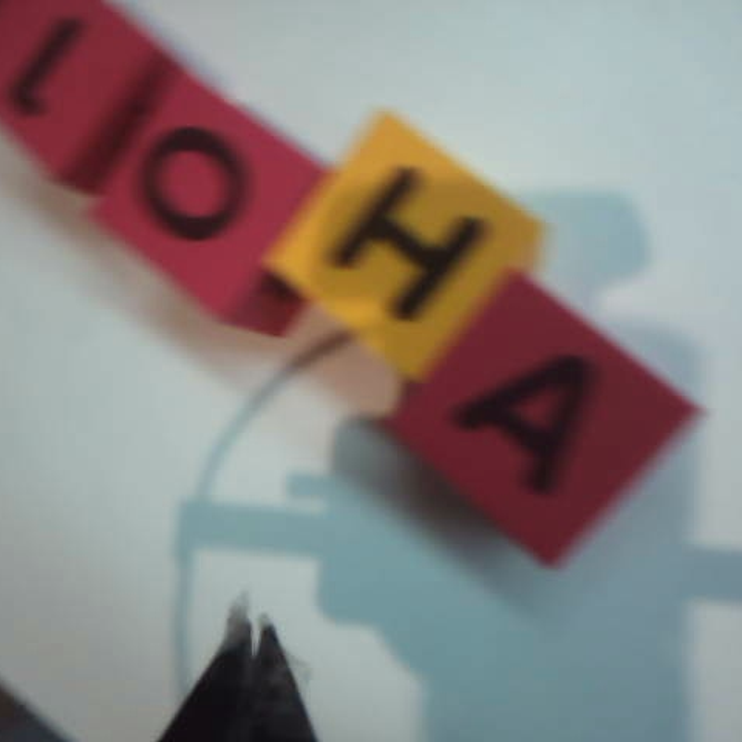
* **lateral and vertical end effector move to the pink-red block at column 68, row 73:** left 64 mm; up 49 mm
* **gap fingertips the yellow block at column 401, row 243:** 105 mm
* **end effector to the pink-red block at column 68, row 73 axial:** 147 mm
